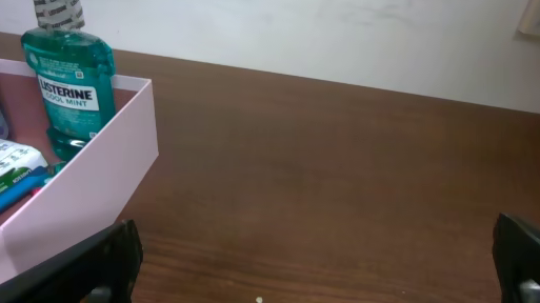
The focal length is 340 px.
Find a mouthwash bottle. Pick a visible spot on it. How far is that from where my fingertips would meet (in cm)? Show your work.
Where the fingertips would meet: pixel (303, 237), depth ≈ 9.5 cm
Mouthwash bottle: pixel (67, 55), depth ≈ 28.3 cm
Ahead = object depth - fingertip depth = 28.3 - 9.5 = 18.8 cm
Right of the fingertips ≈ -19.8 cm
Down from the fingertips ≈ -8.3 cm
Total distance = sqrt(ahead^2 + right^2 + down^2) = sqrt(18.8^2 + (-19.8)^2 + (-8.3)^2) = 28.5 cm
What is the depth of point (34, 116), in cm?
35.9
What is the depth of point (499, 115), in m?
0.60
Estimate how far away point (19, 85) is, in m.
0.34
